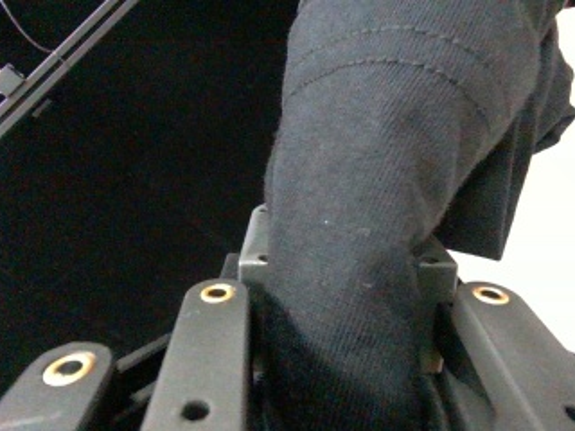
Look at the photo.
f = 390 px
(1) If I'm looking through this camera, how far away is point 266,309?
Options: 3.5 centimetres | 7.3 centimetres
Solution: 7.3 centimetres
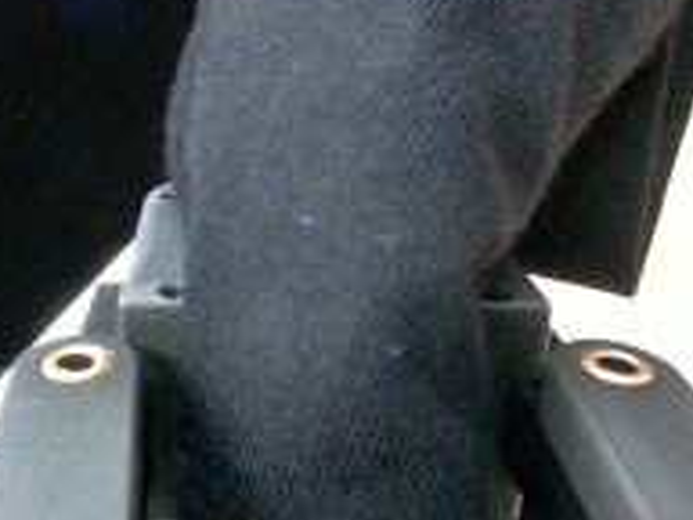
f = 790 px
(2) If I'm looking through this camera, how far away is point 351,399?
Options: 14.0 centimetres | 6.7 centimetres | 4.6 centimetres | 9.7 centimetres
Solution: 6.7 centimetres
